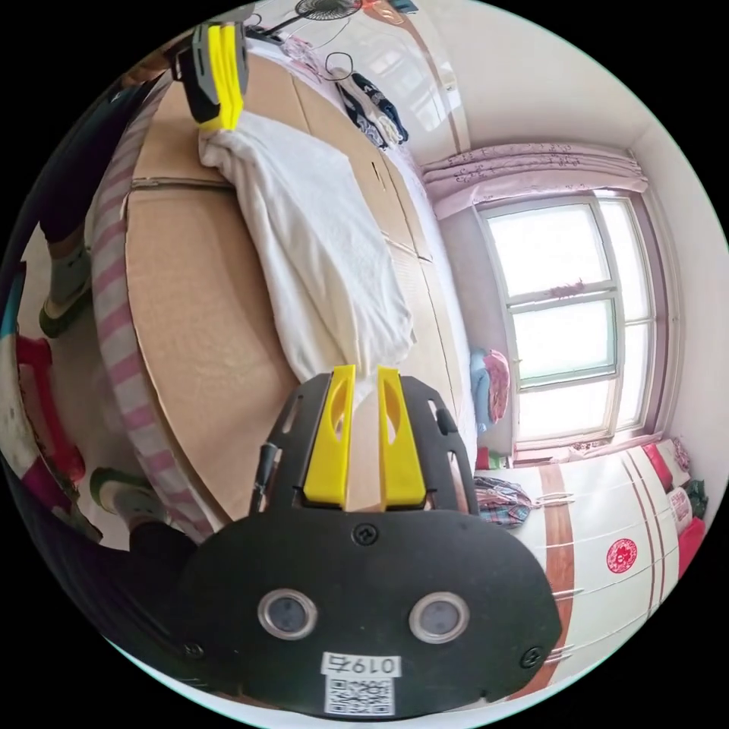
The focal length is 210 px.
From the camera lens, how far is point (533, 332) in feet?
7.504

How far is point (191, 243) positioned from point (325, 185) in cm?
24.0

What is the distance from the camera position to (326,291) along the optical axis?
9.61 inches

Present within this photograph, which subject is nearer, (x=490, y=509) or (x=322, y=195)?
(x=322, y=195)

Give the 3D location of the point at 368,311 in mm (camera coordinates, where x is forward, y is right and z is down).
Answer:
(315, 5, -88)

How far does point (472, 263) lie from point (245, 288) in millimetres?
2703

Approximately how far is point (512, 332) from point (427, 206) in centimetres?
181.7

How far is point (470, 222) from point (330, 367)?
276.7cm

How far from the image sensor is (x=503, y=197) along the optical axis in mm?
1605

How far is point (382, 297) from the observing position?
1.218 ft

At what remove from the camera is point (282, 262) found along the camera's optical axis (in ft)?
0.670

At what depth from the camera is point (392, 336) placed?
359 mm

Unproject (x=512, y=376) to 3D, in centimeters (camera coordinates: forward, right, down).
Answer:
(236.6, 188.1, 7.9)

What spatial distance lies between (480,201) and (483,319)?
4.591ft

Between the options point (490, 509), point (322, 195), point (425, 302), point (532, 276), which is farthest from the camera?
point (532, 276)

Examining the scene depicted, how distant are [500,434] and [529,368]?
3.335 ft

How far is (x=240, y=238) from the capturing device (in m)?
0.175

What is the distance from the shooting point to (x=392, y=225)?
1.996ft

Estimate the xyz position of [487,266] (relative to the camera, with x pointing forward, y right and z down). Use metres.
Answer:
(2.118, 1.450, -1.225)

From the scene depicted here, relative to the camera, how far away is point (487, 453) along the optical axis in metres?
2.629

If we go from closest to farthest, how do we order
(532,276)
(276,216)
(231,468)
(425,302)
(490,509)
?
(231,468), (276,216), (425,302), (490,509), (532,276)

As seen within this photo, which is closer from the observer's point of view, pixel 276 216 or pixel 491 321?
pixel 276 216
